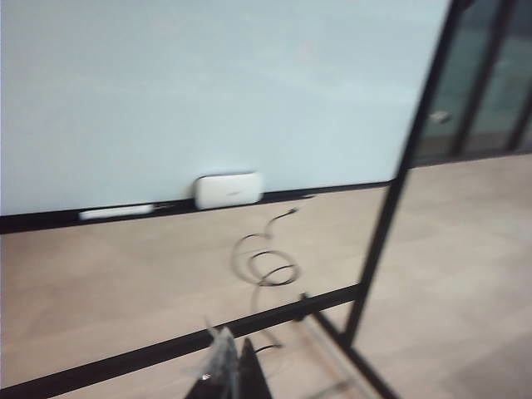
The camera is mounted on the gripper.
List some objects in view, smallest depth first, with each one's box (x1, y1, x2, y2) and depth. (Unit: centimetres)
1. white whiteboard marker: [79, 204, 155, 220], 65.9 cm
2. black cable: [231, 208, 300, 353], 165.9 cm

